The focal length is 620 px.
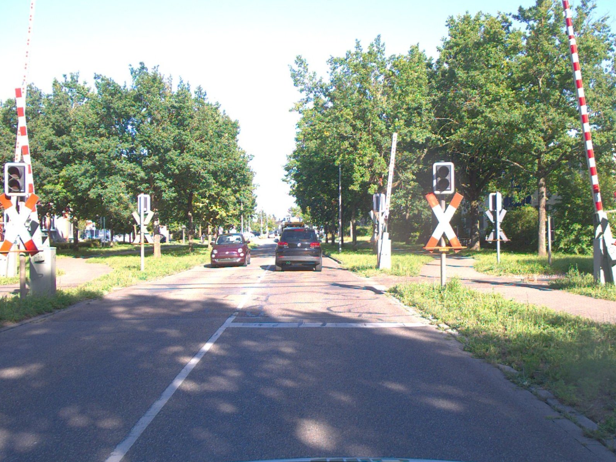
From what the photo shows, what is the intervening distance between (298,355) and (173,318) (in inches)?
172

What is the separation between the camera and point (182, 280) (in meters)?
20.8

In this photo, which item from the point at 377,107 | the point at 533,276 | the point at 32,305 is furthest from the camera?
the point at 377,107

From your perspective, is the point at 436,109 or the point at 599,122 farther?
the point at 436,109

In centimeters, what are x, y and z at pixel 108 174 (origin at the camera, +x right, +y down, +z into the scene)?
(-1064, -286, 3354)

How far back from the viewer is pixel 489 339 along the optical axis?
7.99 meters

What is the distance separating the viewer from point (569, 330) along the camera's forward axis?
8415mm

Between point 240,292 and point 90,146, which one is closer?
point 240,292

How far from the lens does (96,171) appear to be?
34657 mm

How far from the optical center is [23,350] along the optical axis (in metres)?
8.33

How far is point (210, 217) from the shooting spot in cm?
5995

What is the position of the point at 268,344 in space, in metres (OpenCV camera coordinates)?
(-0.53, 1.44, 8.31)

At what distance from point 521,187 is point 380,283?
2997cm

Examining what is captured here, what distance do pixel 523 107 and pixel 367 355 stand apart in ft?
84.4

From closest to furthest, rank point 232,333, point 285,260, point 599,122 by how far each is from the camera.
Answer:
point 232,333 → point 285,260 → point 599,122

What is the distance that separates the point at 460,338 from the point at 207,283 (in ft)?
37.6

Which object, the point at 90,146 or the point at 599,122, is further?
the point at 90,146

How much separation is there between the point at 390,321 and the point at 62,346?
507 cm

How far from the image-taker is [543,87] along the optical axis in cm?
3333

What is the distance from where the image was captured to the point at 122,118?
3326 centimetres

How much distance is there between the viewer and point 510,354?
23.9 ft

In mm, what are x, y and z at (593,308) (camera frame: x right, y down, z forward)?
(5217, 1357, 11208)

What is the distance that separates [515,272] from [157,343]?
50.6ft
